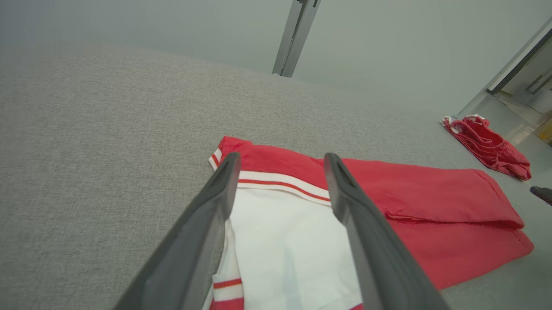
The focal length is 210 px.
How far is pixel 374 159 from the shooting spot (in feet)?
0.985

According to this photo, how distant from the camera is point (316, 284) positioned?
6.57 inches

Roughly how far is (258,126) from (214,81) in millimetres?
122

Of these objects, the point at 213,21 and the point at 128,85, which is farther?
the point at 213,21

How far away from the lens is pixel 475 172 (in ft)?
1.111

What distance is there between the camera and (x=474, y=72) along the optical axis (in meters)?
0.893

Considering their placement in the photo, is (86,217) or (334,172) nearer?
(334,172)

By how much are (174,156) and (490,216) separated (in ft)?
1.343

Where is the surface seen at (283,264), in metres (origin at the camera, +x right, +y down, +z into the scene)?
(0.006, 0.095, 0.170)

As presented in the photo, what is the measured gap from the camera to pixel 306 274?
0.170 m

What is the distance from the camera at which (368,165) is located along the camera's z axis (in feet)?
0.911

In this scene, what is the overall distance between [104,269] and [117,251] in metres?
0.013

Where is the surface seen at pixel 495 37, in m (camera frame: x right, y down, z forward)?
(0.876, -0.443, 0.789)

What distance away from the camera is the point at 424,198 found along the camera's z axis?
0.269 meters

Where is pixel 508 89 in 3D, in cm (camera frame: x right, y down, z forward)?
(396.1, -99.6, 338.7)

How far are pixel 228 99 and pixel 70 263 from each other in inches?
9.28

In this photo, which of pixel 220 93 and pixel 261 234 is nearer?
pixel 261 234

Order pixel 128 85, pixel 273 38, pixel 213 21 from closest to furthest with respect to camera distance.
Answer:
pixel 128 85 → pixel 213 21 → pixel 273 38

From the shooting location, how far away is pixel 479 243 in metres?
0.245

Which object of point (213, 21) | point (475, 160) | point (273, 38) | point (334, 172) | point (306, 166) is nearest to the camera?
point (334, 172)

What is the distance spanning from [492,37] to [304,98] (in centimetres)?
97.4

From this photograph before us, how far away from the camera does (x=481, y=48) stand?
0.816 m

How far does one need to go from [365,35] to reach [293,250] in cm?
74.9
